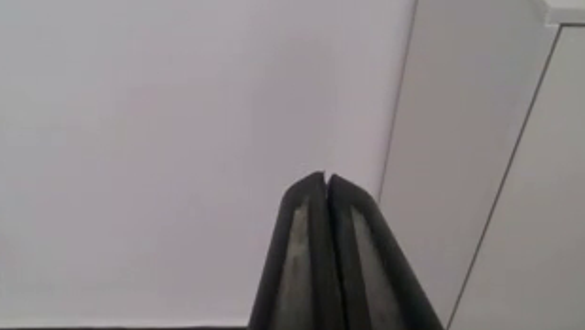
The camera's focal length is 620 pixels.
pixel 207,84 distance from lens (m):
0.677
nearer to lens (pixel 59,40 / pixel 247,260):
pixel 59,40
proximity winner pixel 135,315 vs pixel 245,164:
pixel 245,164
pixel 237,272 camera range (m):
0.881
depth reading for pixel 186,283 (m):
0.897
